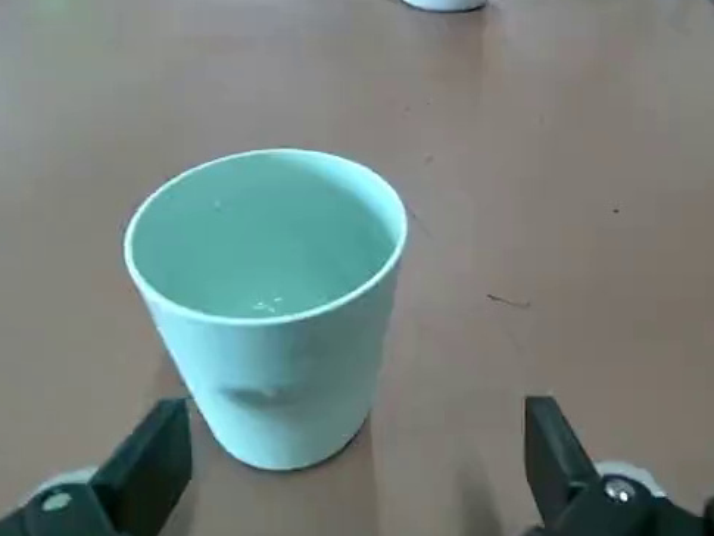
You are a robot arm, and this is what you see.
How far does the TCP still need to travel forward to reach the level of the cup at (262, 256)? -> 2.1 inches.
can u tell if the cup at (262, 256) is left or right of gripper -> Left.
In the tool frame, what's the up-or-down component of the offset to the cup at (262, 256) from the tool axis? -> Up by 1.1 inches.
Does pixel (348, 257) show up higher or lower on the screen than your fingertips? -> Higher.
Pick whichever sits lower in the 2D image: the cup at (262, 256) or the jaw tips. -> The jaw tips.
